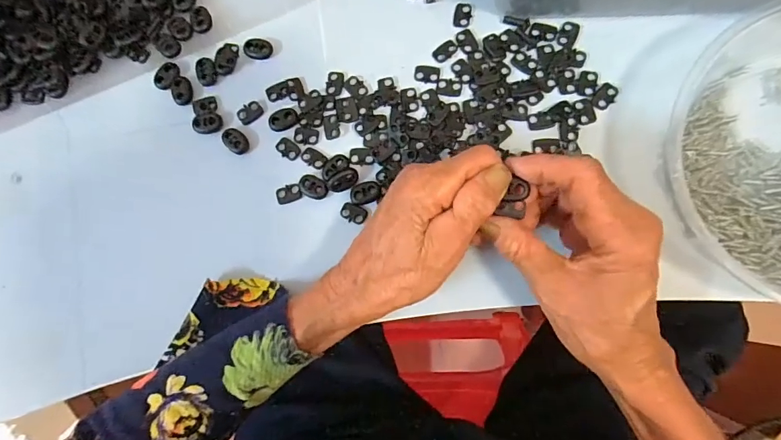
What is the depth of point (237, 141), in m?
0.32
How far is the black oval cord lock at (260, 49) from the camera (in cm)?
33.0
